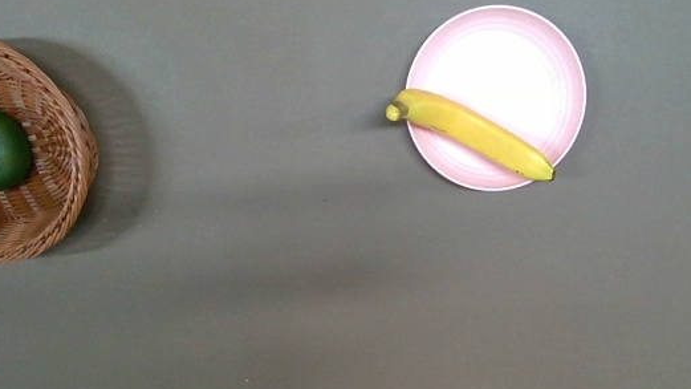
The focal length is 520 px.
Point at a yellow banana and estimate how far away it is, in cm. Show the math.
Pixel: (423, 108)
Edges: (396, 99), (551, 165)
Size in the image = sqrt((551 - 396)^2 + (165 - 99)^2) = 168 px
True size: about 18.2 cm
Depth = focal length * true size / size in the image = 520 * 18.2 / 168 = 56.3 cm
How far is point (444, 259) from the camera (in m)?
0.630
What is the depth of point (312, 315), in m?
0.653
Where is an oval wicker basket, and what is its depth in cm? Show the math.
Pixel: (28, 217)
Edges: (40, 69), (40, 252)
Size in the image = 252 - 69 = 183 px
True size: about 20.0 cm
Depth = focal length * true size / size in the image = 520 * 20.0 / 183 = 56.8 cm
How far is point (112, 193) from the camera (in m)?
0.619
